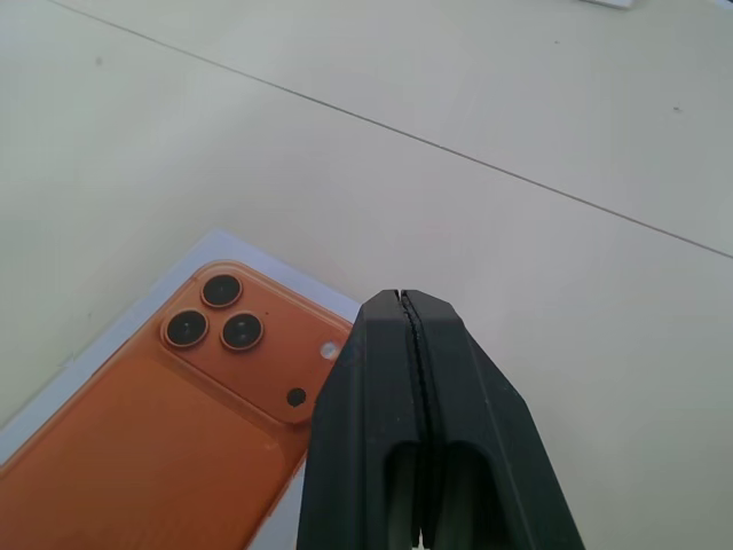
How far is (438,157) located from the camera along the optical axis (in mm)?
224

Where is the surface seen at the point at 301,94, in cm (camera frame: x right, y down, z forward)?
(-3.3, -10.1, 25.2)

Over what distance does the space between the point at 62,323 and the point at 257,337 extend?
0.08 meters

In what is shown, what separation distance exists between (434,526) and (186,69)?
28.0 centimetres

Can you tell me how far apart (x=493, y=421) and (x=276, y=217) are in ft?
0.50

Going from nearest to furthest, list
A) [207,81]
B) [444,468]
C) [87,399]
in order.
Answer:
[444,468], [87,399], [207,81]

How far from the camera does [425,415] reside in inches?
2.49

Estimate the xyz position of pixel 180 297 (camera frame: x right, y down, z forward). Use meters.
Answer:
(-0.066, 0.008, 0.164)

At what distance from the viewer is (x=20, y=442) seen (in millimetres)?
140

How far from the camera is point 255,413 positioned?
142 mm

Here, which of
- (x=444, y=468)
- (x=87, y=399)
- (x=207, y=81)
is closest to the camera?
(x=444, y=468)

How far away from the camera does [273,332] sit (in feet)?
0.51

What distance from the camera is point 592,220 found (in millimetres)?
203

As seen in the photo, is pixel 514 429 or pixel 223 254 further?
pixel 223 254

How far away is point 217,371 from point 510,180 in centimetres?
15.7

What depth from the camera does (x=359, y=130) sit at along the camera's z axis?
234 millimetres

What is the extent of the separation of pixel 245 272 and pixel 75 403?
0.229ft

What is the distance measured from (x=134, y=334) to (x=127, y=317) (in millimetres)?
10

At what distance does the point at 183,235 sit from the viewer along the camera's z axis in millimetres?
191

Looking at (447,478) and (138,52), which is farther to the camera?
(138,52)

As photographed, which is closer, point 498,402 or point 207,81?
point 498,402

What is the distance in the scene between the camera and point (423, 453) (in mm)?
61

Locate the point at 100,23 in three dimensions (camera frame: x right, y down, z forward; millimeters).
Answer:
(-171, -165, 294)
